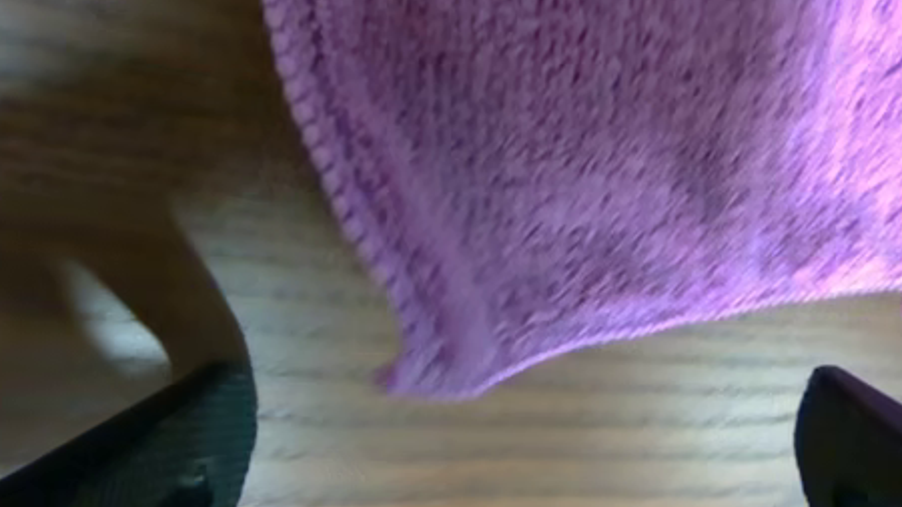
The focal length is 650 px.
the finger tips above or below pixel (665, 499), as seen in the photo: above
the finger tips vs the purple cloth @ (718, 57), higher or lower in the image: lower
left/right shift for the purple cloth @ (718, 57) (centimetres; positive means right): 4
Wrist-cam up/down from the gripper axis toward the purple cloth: up
